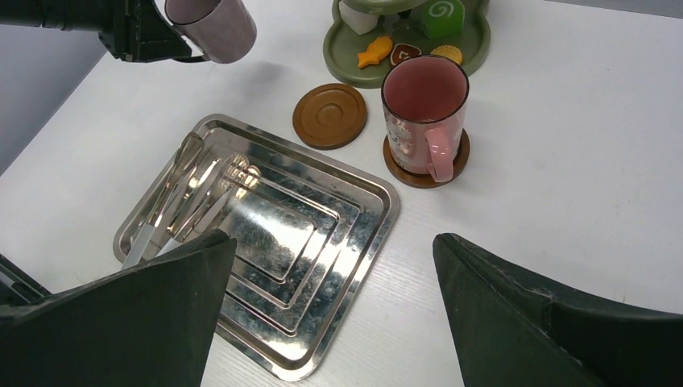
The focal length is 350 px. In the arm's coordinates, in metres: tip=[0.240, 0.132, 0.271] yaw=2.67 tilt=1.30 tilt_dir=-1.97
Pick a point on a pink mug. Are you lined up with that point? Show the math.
Pink mug: at (425, 86)
Going straight down, the gripper lands at: (389, 302)
Error right in the picture ≈ 0.057 m
Error up in the picture ≈ 0.207 m
Picture right, in the arm's axes = (cos(yaw), sin(yaw)) = (cos(2.67), sin(2.67)) = (-0.891, 0.454)
Picture up, in the arm's axes = (-sin(yaw), cos(yaw)) = (-0.454, -0.891)
Move = error right × picture right + error up × picture up = 0.057 × (-0.891, 0.454) + 0.207 × (-0.454, -0.891) = (-0.145, -0.159) m
Goal = tip + move = (0.240, 0.132) + (-0.145, -0.159) = (0.095, -0.027) m
Distance to move = √((-0.145)² + (-0.159)²) = 0.215 m
Lined up (within 0.02 m)? 0.215 ≥ 0.02, so no
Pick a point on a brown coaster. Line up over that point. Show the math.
Brown coaster: at (416, 181)
Going straight down, the gripper lands at: (389, 302)
Error right in the picture ≈ 0.040 m
Error up in the picture ≈ 0.143 m
Picture right, in the arm's axes = (cos(yaw), sin(yaw)) = (cos(2.67), sin(2.67)) = (-0.891, 0.454)
Picture up, in the arm's axes = (-sin(yaw), cos(yaw)) = (-0.454, -0.891)
Move = error right × picture right + error up × picture up = 0.040 × (-0.891, 0.454) + 0.143 × (-0.454, -0.891) = (-0.101, -0.109) m
Goal = tip + move = (0.240, 0.132) + (-0.101, -0.109) = (0.139, 0.023) m
Distance to move = √((-0.101)² + (-0.109)²) = 0.149 m
Already lined up (within 0.02 m)? 0.149 ≥ 0.02, so no
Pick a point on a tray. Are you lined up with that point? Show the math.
Tray: at (314, 210)
Going straight down, the gripper lands at: (389, 302)
Error right in the picture ≈ -0.091 m
Error up in the picture ≈ 0.117 m
Picture right, in the arm's axes = (cos(yaw), sin(yaw)) = (cos(2.67), sin(2.67)) = (-0.891, 0.454)
Picture up, in the arm's axes = (-sin(yaw), cos(yaw)) = (-0.454, -0.891)
Move = error right × picture right + error up × picture up = -0.091 × (-0.891, 0.454) + 0.117 × (-0.454, -0.891) = (0.028, -0.146) m
Goal = tip + move = (0.240, 0.132) + (0.028, -0.146) = (0.268, -0.014) m
Distance to move = √(0.028² + (-0.146)²) = 0.149 m
Lined up (within 0.02 m)? 0.149 ≥ 0.02, so no
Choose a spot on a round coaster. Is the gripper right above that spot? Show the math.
Round coaster: at (330, 110)
Going straight down, the gripper lands at: (389, 302)
Error right in the picture ≈ -0.071 m
Error up in the picture ≈ 0.268 m
Picture right, in the arm's axes = (cos(yaw), sin(yaw)) = (cos(2.67), sin(2.67)) = (-0.891, 0.454)
Picture up, in the arm's axes = (-sin(yaw), cos(yaw)) = (-0.454, -0.891)
Move = error right × picture right + error up × picture up = -0.071 × (-0.891, 0.454) + 0.268 × (-0.454, -0.891) = (-0.058, -0.271) m
Goal = tip + move = (0.240, 0.132) + (-0.058, -0.271) = (0.182, -0.139) m
Distance to move = √((-0.058)² + (-0.271)²) = 0.277 m
Lined up (within 0.02 m)? 0.277 ≥ 0.02, so no
